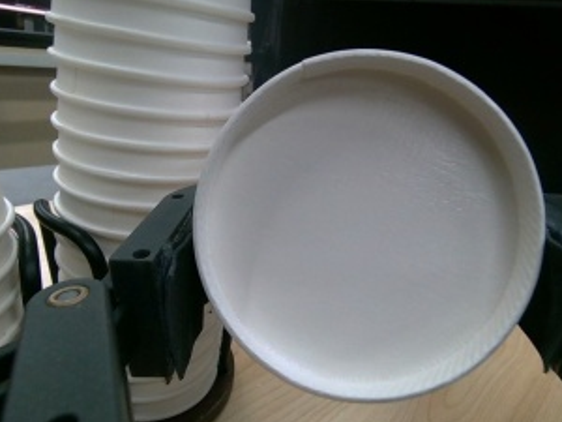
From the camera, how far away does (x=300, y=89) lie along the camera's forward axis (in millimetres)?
80

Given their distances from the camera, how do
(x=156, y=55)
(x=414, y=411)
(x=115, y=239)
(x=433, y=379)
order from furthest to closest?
(x=414, y=411) > (x=115, y=239) > (x=156, y=55) > (x=433, y=379)

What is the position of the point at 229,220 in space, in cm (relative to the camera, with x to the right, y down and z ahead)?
(-1.0, 0.2, 8.5)

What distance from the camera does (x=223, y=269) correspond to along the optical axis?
84 mm

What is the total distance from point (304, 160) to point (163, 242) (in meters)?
0.03

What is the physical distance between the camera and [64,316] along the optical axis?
0.07 m

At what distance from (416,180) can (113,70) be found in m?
0.13

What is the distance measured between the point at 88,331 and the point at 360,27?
1.41 m

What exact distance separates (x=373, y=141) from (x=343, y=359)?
4.4cm

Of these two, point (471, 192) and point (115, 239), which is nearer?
point (471, 192)

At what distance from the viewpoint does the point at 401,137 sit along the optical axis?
0.269ft

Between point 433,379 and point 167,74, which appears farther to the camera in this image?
point 167,74

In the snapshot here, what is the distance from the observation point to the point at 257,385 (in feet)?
0.90

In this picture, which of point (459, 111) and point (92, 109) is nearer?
point (459, 111)

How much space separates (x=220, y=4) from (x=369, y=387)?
0.15m

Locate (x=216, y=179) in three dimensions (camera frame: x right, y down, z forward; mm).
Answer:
(-13, -6, 83)

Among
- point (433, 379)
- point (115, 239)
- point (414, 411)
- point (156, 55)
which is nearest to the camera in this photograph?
point (433, 379)

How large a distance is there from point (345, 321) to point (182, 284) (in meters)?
0.03

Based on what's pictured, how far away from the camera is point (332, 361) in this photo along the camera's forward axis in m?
0.08

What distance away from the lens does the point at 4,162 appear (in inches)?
56.95

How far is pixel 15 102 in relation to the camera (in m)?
1.41

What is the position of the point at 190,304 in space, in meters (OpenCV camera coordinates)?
(-0.019, 0.019, 0.086)

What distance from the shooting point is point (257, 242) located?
0.09m
